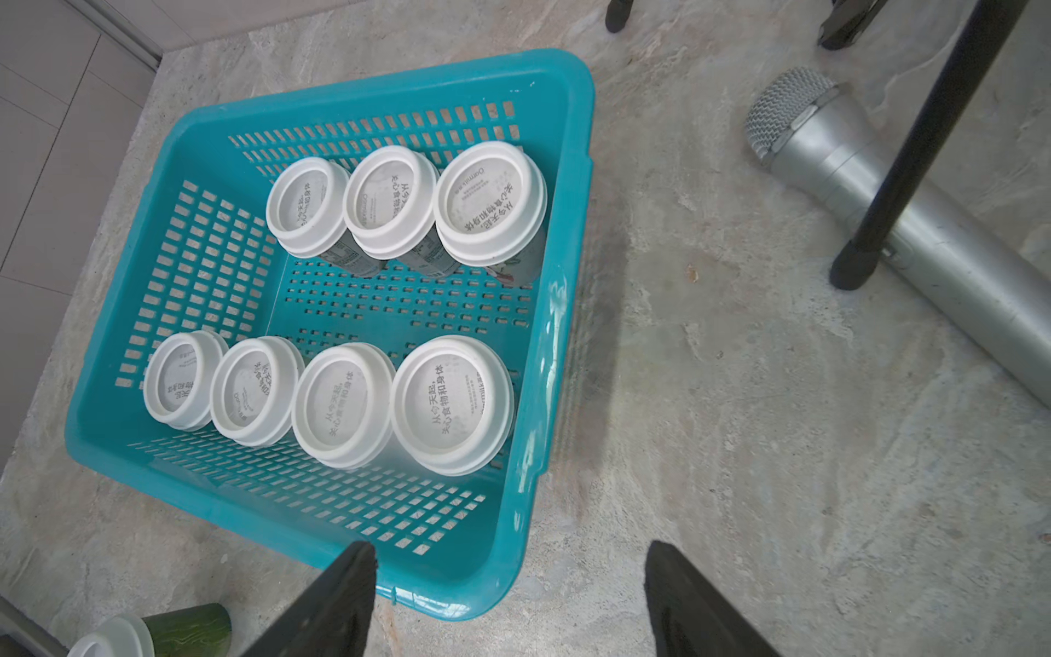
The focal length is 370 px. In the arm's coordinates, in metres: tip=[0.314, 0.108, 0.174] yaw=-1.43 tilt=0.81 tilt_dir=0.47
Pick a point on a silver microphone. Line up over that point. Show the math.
Silver microphone: pixel (853, 188)
Where the gripper would land: (592, 501)
Error right in the image ~ 0.157 m
Error up in the image ~ 0.160 m
Image right, in the arm's axes = (cos(yaw), sin(yaw)) = (cos(-1.43), sin(-1.43)) = (0.140, -0.990)
Image up, in the arm's axes = (-sin(yaw), cos(yaw)) = (0.990, 0.140)
Move = error right * image right + error up * image up = 0.157 * (0.140, -0.990) + 0.160 * (0.990, 0.140) = (0.180, -0.133) m
Goal = tip + move = (0.314, 0.108) + (0.180, -0.133) = (0.494, -0.025) m
Distance to move = sqrt(0.180**2 + (-0.133)**2) = 0.224 m
Lined up before moving (within 0.02 m)? 0.224 >= 0.02, so no
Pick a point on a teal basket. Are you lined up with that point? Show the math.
Teal basket: pixel (364, 88)
Where the gripper would land: (592, 501)
Error right in the image ~ -0.117 m
Error up in the image ~ 0.240 m
Image right, in the arm's axes = (cos(yaw), sin(yaw)) = (cos(-1.43), sin(-1.43)) = (0.140, -0.990)
Image up, in the arm's axes = (-sin(yaw), cos(yaw)) = (0.990, 0.140)
Move = error right * image right + error up * image up = -0.117 * (0.140, -0.990) + 0.240 * (0.990, 0.140) = (0.221, 0.149) m
Goal = tip + move = (0.314, 0.108) + (0.221, 0.149) = (0.535, 0.257) m
Distance to move = sqrt(0.221**2 + 0.149**2) = 0.267 m
Lined up (within 0.02 m)? 0.267 >= 0.02, so no
